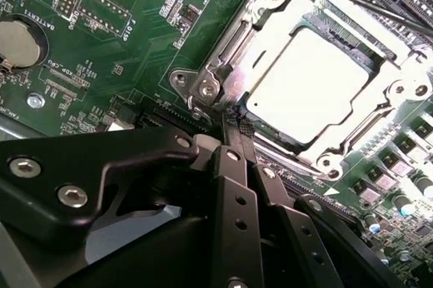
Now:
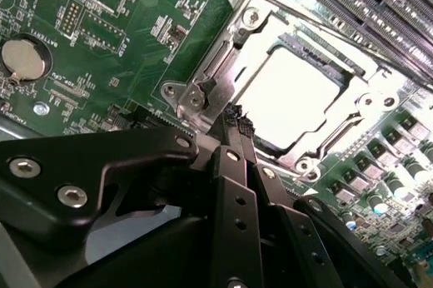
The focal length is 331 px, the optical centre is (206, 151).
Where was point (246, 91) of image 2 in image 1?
[265, 78]
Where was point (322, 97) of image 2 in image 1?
[349, 86]
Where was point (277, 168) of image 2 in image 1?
[297, 165]
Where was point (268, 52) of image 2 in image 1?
[291, 34]
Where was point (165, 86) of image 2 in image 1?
[174, 75]
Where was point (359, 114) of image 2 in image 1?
[388, 104]
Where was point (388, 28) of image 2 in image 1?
[424, 7]
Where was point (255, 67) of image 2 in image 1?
[276, 50]
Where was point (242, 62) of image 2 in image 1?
[262, 45]
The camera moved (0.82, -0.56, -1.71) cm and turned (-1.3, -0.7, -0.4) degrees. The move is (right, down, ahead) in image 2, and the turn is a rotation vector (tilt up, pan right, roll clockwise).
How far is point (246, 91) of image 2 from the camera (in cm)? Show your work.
Same point in image 1: (265, 78)
Lens distortion: small
With the camera's turn undone = (265, 78) rotated by (1.3, 0.7, 0.4) degrees = (270, 70)
Shift in x = 270 − 246 = 24 px
Pixels from centre = 270 − 206 = 64 px
Depth = (focal length × move right − pixels from centre × move ahead) ÷ shift = (331 × 0.82 − 64 × (-1.71)) ÷ 24 = (271.42 − (-109.44)) ÷ 24 = 380.86 ÷ 24 = 15.9 cm
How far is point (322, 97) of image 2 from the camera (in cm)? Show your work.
Same point in image 1: (349, 86)
Lens distortion: small
With the camera's turn undone = (349, 86) rotated by (1.3, 0.7, 0.4) degrees = (355, 79)
Shift in x = 355 − 322 = 33 px
Pixels from centre = 355 − 206 = 149 px
Depth = (focal length × move right − pixels from centre × move ahead) ÷ shift = (331 × 0.82 − 149 × (-1.71)) ÷ 33 = (271.42 − (-254.79)) ÷ 33 = 526.21 ÷ 33 = 15.9 cm
